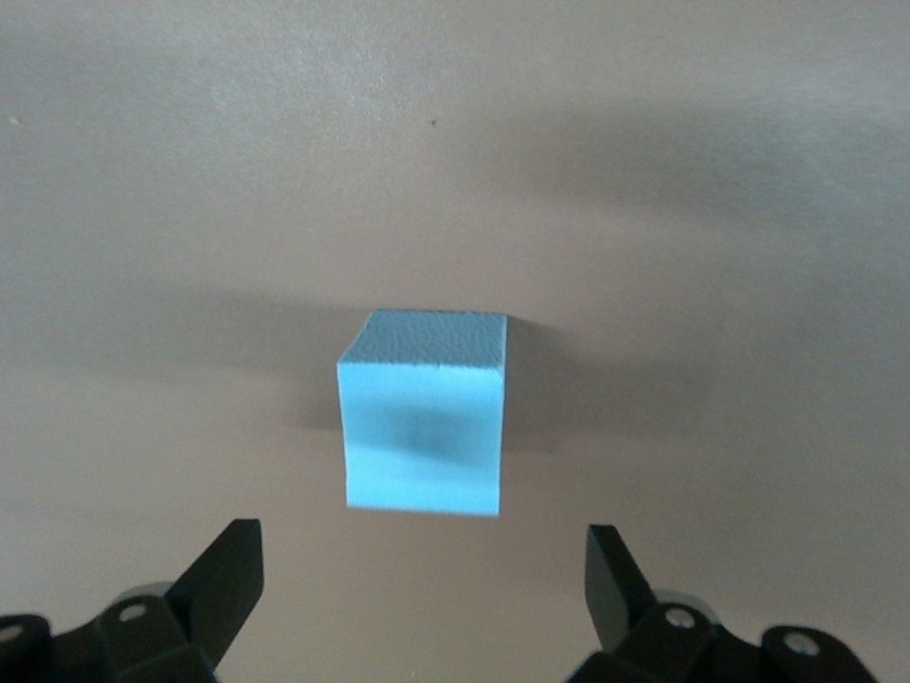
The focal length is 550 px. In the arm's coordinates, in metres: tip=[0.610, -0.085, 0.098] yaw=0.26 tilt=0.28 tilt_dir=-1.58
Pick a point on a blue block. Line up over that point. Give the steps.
Blue block: at (421, 373)
Where the gripper would land: (437, 489)
Gap right in the picture ≈ -0.004 m
Gap up in the picture ≈ 0.044 m
Picture right, in the arm's axes = (cos(yaw), sin(yaw)) = (cos(0.26), sin(0.26)) = (0.966, 0.257)
Picture up, in the arm's axes = (-sin(yaw), cos(yaw)) = (-0.257, 0.966)
Move = gap right · picture right + gap up · picture up = -0.004 · (0.966, 0.257) + 0.044 · (-0.257, 0.966) = (-0.015, 0.041) m
Goal = tip + move = (0.610, -0.085) + (-0.015, 0.041) = (0.595, -0.044) m
Distance to move = √((-0.015)² + 0.041²) = 0.044 m
Lined up to begin with (within 0.02 m)? 0.044 ≥ 0.02, so no
